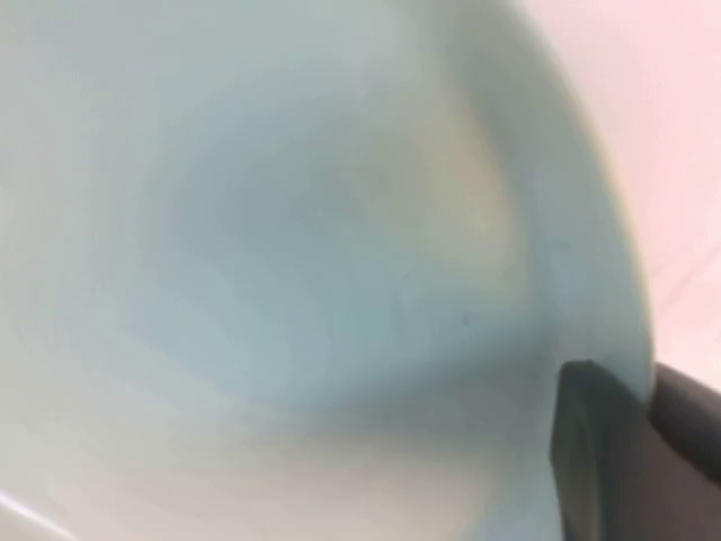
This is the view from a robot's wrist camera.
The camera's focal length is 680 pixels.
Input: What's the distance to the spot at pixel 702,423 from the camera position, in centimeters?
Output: About 9.3 centimeters.
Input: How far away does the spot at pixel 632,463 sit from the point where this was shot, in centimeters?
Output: About 8.1 centimeters.
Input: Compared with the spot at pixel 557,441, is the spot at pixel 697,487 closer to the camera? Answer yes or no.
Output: Yes.
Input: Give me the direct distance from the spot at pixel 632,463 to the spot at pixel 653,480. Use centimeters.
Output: About 0.4 centimeters.
